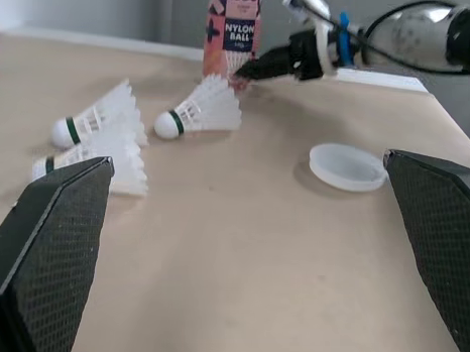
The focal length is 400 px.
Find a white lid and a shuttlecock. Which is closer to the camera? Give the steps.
White lid: pixel (345, 167), depth: about 34.9 cm
Shuttlecock: pixel (211, 108), depth: about 39.0 cm
Comparison: 34.9 < 39.0
Answer: white lid
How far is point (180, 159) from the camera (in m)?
0.34
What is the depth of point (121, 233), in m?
0.24
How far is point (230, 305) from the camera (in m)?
0.20
